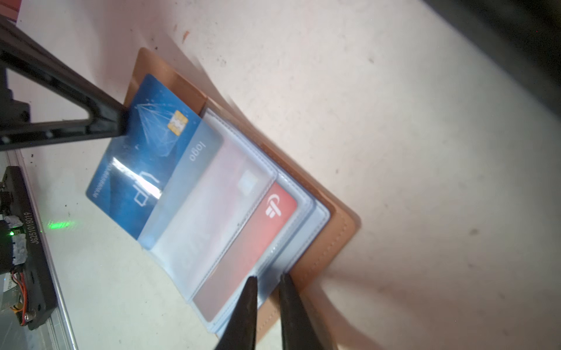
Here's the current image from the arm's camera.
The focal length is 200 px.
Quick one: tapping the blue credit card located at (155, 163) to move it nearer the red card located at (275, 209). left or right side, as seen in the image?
Left.

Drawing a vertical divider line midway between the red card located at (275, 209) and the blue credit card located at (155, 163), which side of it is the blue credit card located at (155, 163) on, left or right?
Left.

